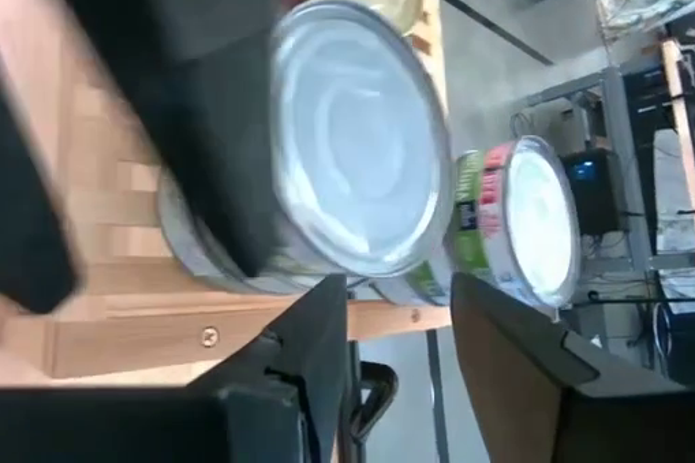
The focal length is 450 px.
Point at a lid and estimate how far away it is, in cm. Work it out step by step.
Location: (362, 161)
Endpoints: (351, 1), (369, 276)
Size in pixels = sqrt((369 - 351)^2 + (276 - 1)^2) = 276 px
Physical size: about 8.7 cm
Depth = focal length * physical size / size in pixels = 450 * 8.7 / 276 = 14.2 cm
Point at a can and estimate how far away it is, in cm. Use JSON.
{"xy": [516, 228], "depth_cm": 20.0}
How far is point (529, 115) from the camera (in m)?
2.764
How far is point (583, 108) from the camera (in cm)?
287.7
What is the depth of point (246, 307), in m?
0.214
